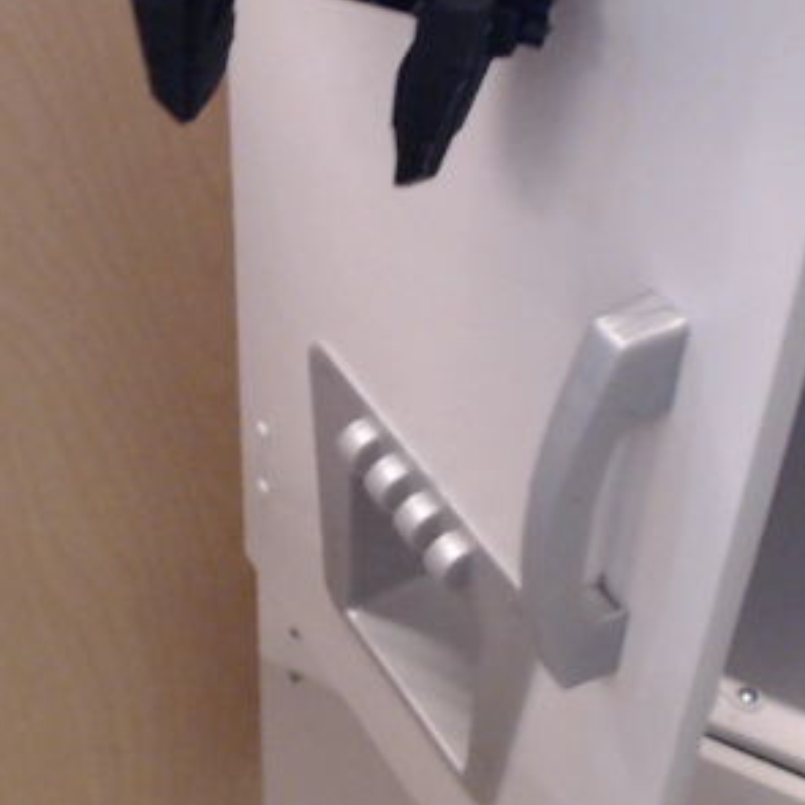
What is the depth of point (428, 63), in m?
0.347
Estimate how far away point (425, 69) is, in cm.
34.8
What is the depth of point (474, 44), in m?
0.340
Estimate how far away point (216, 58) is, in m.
0.393
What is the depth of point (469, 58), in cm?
34.3
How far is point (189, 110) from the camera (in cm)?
38.6
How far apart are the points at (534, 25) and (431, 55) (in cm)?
2.2
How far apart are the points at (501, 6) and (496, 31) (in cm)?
0.6
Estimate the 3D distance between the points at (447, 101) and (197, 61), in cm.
6.3
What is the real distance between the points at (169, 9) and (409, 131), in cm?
5.9
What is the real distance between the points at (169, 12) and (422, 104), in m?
0.060
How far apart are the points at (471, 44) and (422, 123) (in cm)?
2.4
